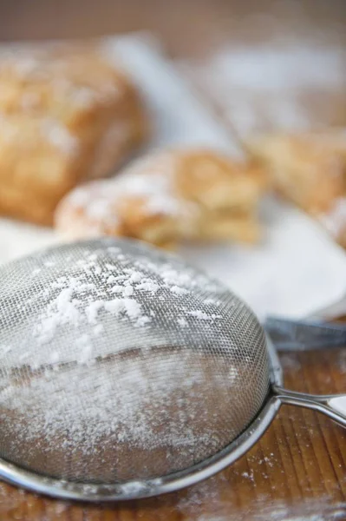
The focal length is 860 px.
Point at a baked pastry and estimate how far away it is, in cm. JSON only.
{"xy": [168, 201], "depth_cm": 32.7}
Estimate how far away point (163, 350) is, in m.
0.25
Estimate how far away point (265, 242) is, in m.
0.34
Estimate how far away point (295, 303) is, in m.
0.31
